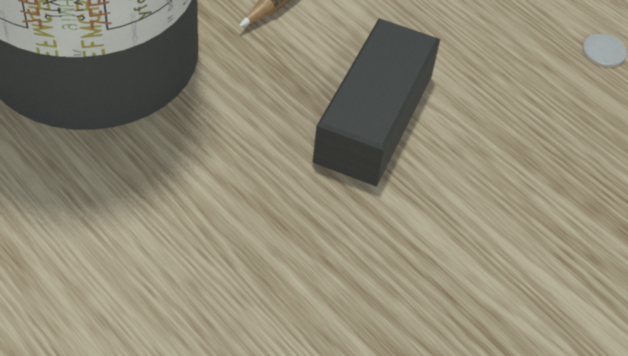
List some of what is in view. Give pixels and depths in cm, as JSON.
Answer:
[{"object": "coin", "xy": [604, 50], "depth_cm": 44.5}]

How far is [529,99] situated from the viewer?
426 mm

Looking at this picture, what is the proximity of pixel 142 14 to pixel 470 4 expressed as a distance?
0.539ft

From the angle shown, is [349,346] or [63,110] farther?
[63,110]

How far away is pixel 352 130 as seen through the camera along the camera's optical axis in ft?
1.23

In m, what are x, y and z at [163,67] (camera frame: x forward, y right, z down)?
(0.393, -0.058, -0.042)

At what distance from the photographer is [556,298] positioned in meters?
0.37

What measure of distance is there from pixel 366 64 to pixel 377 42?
1.3 centimetres

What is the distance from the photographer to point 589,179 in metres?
0.40

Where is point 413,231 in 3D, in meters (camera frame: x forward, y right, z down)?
(0.379, 0.037, 0.020)

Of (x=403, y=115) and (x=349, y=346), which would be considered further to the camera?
(x=403, y=115)

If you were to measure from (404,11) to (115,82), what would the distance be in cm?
14.0

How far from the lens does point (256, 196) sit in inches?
15.13

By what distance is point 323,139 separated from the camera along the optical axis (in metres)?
0.38

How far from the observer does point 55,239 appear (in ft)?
1.20

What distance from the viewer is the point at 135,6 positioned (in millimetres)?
359

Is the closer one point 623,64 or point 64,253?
point 64,253

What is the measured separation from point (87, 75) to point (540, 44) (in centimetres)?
19.7
